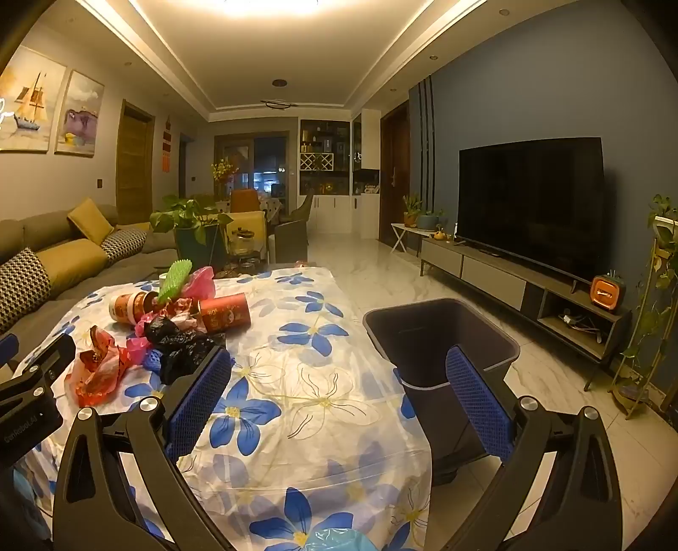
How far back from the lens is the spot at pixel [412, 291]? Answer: The photo places the spot at pixel [412, 291] at a depth of 2.17 m.
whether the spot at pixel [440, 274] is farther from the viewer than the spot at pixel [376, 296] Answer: Yes
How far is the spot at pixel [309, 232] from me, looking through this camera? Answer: The camera is separated from the spot at pixel [309, 232] by 4.97 m.
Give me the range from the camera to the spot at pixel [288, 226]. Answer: From where the picture was taken, the spot at pixel [288, 226] is about 2.28 m away.
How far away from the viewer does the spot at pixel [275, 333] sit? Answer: The spot at pixel [275, 333] is at a depth of 0.39 m.
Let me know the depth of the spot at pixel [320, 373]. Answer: The estimated depth of the spot at pixel [320, 373] from the camera is 0.31 m.
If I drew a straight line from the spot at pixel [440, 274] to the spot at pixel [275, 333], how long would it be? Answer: Going straight from the spot at pixel [440, 274] to the spot at pixel [275, 333] covers 2.48 m.
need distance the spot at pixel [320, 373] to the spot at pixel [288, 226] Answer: From the spot at pixel [320, 373] to the spot at pixel [288, 226] it is 2.10 m.
